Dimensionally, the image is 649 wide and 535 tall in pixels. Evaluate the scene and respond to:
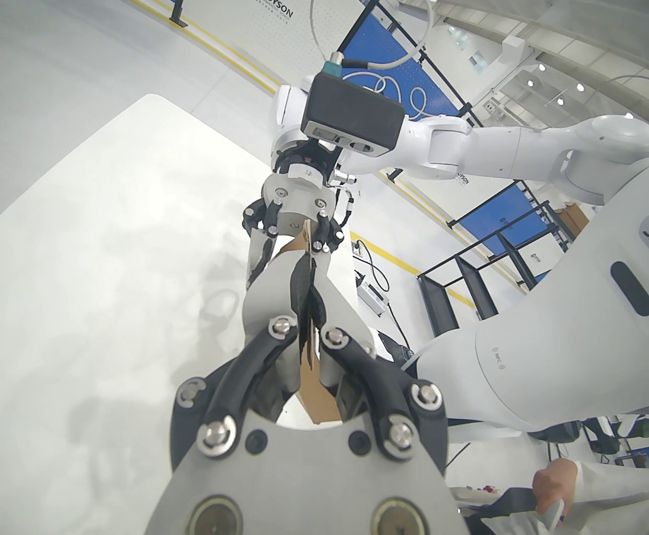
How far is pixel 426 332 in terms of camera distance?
6.115ft

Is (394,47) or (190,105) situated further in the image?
(394,47)

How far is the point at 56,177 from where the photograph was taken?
303mm

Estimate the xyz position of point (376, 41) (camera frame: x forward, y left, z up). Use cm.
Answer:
(214.9, -62.0, 216.5)

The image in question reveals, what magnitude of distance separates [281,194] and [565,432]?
9.840ft

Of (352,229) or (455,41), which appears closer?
(352,229)

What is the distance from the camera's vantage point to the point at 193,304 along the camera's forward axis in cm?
34.0

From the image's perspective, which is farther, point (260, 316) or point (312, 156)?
point (312, 156)

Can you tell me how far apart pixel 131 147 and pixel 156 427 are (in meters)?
0.438

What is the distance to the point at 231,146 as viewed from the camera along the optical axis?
0.583 meters

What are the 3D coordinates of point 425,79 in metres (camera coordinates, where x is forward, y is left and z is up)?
(2.337, -1.158, 1.940)

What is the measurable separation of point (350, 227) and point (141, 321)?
188.3cm

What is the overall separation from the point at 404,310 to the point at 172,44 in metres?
2.869

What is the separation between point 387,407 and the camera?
62 millimetres

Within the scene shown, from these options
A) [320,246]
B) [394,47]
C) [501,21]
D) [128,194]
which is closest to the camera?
[320,246]

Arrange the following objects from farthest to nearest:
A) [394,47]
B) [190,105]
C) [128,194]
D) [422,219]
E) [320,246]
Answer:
1. [422,219]
2. [394,47]
3. [190,105]
4. [128,194]
5. [320,246]

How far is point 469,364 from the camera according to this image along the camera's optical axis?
46.0 centimetres

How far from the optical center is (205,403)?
0.217 ft

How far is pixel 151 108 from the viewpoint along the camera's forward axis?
18.82 inches

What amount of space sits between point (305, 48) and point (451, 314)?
286.4 cm

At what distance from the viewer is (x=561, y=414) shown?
353 millimetres

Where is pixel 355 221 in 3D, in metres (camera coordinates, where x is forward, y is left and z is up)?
(2.144, -0.399, 0.442)

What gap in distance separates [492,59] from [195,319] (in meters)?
5.909
